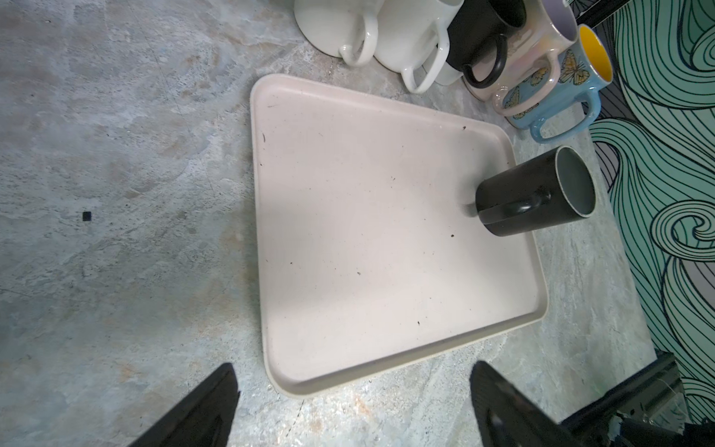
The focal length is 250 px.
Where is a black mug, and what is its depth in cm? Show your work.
Pixel: (542, 193)
Endpoints: (526, 161), (542, 227)
Apparent size = √((542 − 526)² + (227 − 161)²) = 68 px
True size ≈ 7.3 cm
Depth = focal length × true size / apparent size = 250 × 7.3 / 68 = 26.8 cm
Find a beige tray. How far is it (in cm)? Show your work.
Pixel: (391, 280)
Endpoints: (394, 100), (407, 363)
Apparent size = √((407 − 394)² + (363 − 100)²) = 263 px
True size ≈ 27.3 cm
Depth = focal length × true size / apparent size = 250 × 27.3 / 263 = 26.0 cm
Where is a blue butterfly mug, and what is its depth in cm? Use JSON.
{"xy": [587, 69], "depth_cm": 32.6}
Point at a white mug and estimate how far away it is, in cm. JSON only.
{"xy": [336, 24], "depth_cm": 24.9}
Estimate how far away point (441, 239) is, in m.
0.301
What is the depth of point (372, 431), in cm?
22.2
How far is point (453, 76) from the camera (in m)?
0.350
